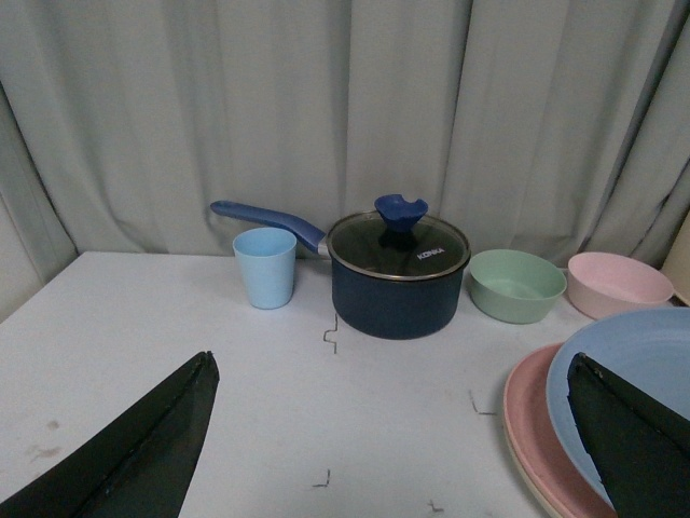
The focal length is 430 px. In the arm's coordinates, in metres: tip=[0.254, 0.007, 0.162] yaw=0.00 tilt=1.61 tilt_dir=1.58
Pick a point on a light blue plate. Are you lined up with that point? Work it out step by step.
Light blue plate: pixel (631, 345)
Going straight down, the gripper lands: below the picture
Error right in the picture ~ 0.275 m
Error up in the picture ~ 0.250 m
Picture right, in the arm's axes = (cos(yaw), sin(yaw)) = (cos(0.00), sin(0.00)) = (1.000, 0.000)
Picture up, in the arm's axes = (-sin(yaw), cos(yaw)) = (0.000, 1.000)
Move = error right * picture right + error up * picture up = 0.275 * (1.000, 0.000) + 0.250 * (0.000, 1.000) = (0.275, 0.250) m
Goal = tip + move = (0.254, 0.007) + (0.275, 0.250) = (0.529, 0.257) m
Length of the move = sqrt(0.275**2 + 0.250**2) = 0.372 m
Lined up (within 0.02 m)? 0.372 >= 0.02, so no
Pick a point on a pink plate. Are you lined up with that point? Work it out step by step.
Pink plate: pixel (525, 416)
Going straight down, the gripper lands: below the picture
Error right in the picture ~ 0.161 m
Error up in the picture ~ 0.197 m
Picture right, in the arm's axes = (cos(yaw), sin(yaw)) = (cos(0.00), sin(0.00)) = (1.000, 0.000)
Picture up, in the arm's axes = (-sin(yaw), cos(yaw)) = (0.000, 1.000)
Move = error right * picture right + error up * picture up = 0.161 * (1.000, 0.000) + 0.197 * (0.000, 1.000) = (0.161, 0.197) m
Goal = tip + move = (0.254, 0.007) + (0.161, 0.197) = (0.415, 0.204) m
Length of the move = sqrt(0.161**2 + 0.197**2) = 0.254 m
Lined up (within 0.02 m)? 0.254 >= 0.02, so no
